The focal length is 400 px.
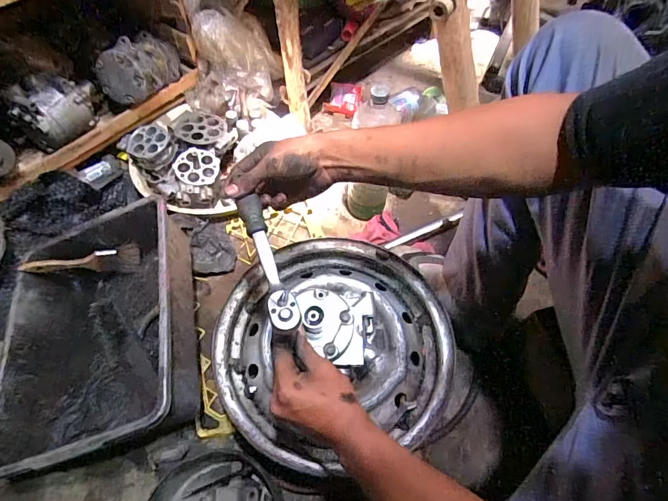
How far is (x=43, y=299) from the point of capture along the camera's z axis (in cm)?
70.4

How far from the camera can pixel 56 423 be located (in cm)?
63.0

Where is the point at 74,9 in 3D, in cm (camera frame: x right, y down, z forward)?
(-54.1, -50.4, 80.4)

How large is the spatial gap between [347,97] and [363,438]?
87.1cm

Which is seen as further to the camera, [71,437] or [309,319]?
[71,437]

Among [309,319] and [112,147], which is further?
[112,147]

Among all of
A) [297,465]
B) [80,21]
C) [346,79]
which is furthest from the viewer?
[346,79]

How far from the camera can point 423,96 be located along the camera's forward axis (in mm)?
1010

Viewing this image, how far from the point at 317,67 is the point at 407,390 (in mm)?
732

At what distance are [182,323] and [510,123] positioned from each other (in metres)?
0.55

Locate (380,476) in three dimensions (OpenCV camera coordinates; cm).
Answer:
(4.0, 20.0, 36.5)

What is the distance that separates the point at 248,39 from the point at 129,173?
1.363 ft

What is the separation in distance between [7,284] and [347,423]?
2.535ft

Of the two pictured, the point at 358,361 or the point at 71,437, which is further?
the point at 71,437

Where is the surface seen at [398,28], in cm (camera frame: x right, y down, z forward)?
(17.7, -61.1, 109.9)

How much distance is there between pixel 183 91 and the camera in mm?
983

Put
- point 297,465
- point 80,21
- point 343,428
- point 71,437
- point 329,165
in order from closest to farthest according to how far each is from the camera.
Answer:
1. point 343,428
2. point 329,165
3. point 297,465
4. point 71,437
5. point 80,21

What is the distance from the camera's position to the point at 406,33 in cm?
114.1

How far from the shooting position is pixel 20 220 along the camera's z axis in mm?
779

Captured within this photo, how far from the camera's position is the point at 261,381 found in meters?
0.60

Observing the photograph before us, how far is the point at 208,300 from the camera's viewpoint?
0.80 metres

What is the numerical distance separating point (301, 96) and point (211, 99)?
0.24 metres

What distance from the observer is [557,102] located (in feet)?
1.21
